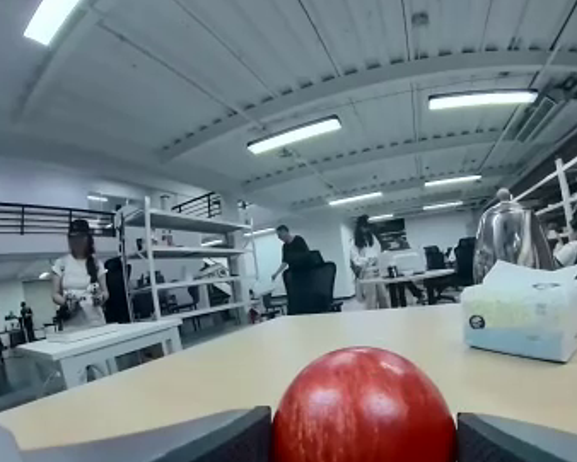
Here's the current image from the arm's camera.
Between point (229, 336) and the apple seen at (364, 433), the one more in the foreground is the apple seen at (364, 433).
The photo places point (477, 67) at a depth of 1.87 metres.
Point (509, 127) has a depth from the camera of 2.76 metres.
Measured from the camera, point (490, 94) is 1.96 metres away.
The camera is separated from point (364, 125) by 3.41 metres.
As for point (362, 51) and point (287, 217), the farther away is point (287, 217).
